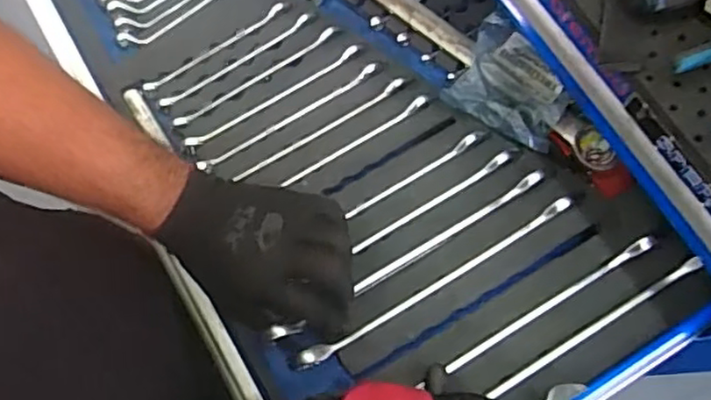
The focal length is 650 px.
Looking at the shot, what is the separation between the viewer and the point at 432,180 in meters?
0.547

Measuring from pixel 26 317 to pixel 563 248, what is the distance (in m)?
0.396

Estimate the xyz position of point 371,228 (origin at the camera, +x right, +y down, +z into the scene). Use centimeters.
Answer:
(1.3, 2.3, 53.8)

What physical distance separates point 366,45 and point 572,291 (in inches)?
10.74

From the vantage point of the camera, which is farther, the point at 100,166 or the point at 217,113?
the point at 217,113

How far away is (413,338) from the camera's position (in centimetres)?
51.3

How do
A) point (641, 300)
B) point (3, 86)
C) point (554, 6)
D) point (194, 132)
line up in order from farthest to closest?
point (194, 132) > point (641, 300) > point (554, 6) > point (3, 86)

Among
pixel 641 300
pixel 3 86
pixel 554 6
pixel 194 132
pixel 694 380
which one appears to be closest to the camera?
pixel 3 86

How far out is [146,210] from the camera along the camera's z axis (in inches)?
17.44

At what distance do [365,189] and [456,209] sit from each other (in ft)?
0.253

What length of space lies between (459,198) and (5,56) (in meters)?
0.341

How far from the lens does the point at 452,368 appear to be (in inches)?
19.59

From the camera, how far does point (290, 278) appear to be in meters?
0.443

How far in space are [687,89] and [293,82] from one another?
31.4 centimetres

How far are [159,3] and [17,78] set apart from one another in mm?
273

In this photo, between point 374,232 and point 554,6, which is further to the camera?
point 374,232

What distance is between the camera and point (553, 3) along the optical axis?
444 millimetres

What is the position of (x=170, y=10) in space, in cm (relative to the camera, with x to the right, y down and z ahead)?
(-17.2, -17.7, 60.4)

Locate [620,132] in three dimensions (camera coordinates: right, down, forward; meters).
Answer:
(0.186, -0.048, 0.459)

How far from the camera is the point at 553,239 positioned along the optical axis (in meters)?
0.531

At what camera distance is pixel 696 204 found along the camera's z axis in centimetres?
42.4

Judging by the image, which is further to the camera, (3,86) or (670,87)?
(670,87)

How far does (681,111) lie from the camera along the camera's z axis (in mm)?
392
